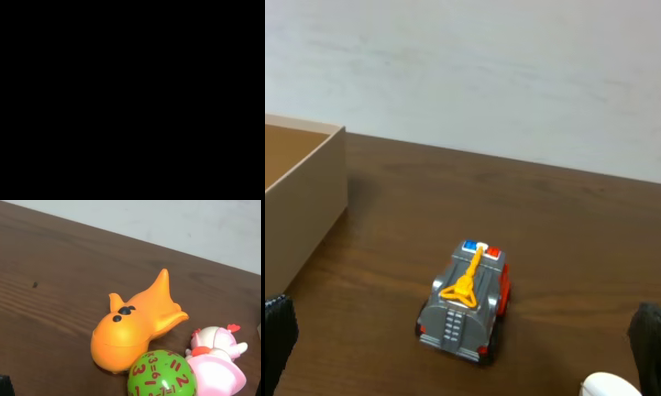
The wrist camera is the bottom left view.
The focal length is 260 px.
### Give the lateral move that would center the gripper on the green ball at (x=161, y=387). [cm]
Estimate: 2.7 cm right.

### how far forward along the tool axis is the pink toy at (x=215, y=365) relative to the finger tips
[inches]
Approx. 5.0 in.

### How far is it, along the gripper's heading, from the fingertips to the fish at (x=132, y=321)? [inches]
Roughly 5.8 in.

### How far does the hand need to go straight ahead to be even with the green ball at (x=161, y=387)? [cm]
Looks like 8.8 cm.

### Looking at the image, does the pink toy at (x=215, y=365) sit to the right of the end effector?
yep

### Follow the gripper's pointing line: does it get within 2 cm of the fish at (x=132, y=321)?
nope

